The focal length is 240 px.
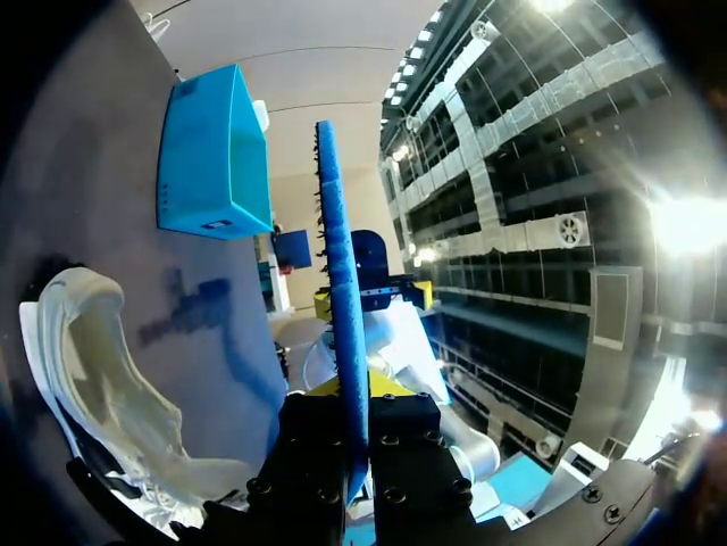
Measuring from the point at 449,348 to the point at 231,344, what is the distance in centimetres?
694.4

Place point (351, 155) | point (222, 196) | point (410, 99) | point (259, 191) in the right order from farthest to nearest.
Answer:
point (410, 99) > point (351, 155) > point (259, 191) > point (222, 196)

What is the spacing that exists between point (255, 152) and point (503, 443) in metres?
7.825

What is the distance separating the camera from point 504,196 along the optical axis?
4.187 metres

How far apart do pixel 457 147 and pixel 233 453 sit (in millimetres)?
6206

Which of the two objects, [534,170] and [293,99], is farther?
[534,170]

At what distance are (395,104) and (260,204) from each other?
7314 mm

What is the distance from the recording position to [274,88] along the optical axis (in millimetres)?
1496

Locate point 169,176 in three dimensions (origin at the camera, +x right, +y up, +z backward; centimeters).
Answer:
(-30.4, 16.1, -26.5)

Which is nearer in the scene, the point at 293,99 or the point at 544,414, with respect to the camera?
the point at 293,99

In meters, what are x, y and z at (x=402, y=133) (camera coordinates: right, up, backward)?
(1.300, 4.545, -6.492)

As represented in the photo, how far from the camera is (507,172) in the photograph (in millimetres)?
3958

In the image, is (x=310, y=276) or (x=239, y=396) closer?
(x=239, y=396)

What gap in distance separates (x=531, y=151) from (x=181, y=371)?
531.2cm

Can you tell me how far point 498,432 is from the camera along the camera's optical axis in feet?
16.029

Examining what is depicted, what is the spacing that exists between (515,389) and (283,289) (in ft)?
18.603

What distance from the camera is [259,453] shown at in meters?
0.452

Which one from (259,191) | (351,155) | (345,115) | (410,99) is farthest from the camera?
(410,99)

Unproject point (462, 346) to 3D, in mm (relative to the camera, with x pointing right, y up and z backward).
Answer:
(2821, -1877, -6078)

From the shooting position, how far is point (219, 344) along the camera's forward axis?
451 mm

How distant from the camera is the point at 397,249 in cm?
252.9

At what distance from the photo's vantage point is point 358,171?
102.57 inches

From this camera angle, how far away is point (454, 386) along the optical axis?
20.922 feet
